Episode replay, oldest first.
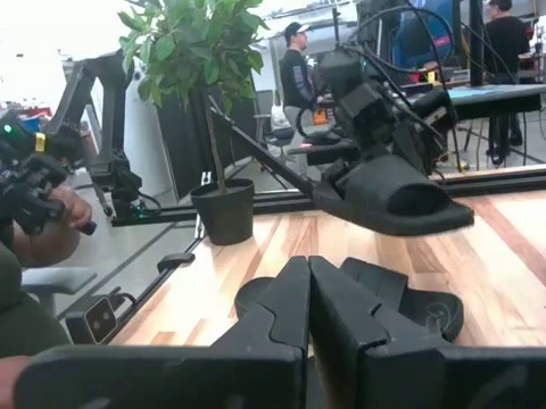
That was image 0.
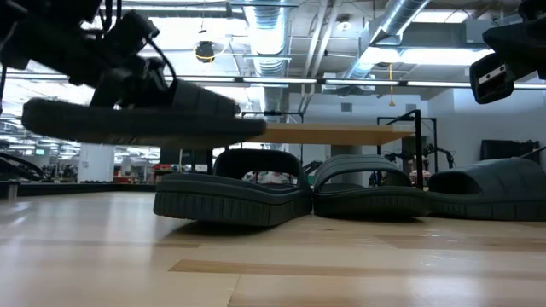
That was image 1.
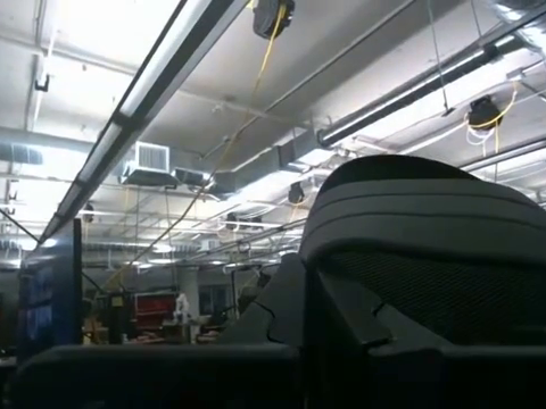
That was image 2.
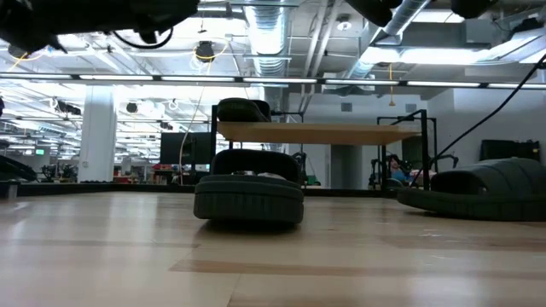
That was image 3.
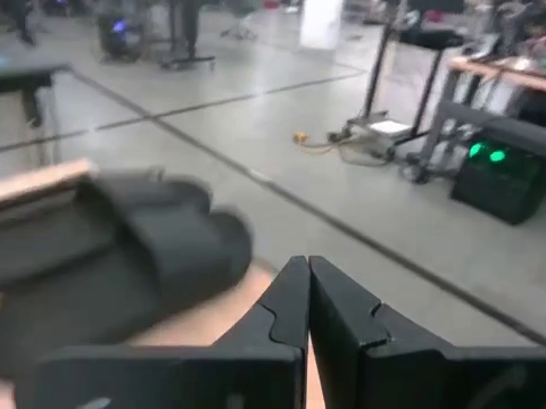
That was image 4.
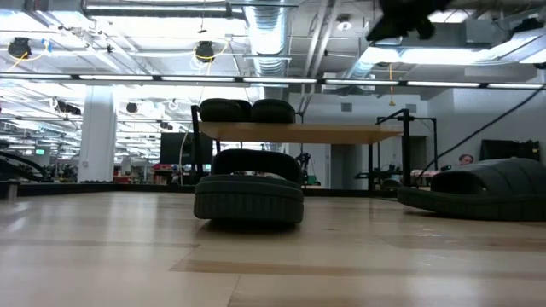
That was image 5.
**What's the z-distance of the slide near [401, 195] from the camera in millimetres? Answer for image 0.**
373

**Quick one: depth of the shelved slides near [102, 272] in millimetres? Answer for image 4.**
339

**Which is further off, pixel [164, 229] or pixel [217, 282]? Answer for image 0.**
pixel [164, 229]

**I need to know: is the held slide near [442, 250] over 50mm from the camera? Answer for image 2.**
Yes

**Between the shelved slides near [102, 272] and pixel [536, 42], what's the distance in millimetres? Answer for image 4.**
3086

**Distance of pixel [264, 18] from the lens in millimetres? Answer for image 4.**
5513

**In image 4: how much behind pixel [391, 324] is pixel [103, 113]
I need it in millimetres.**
3295

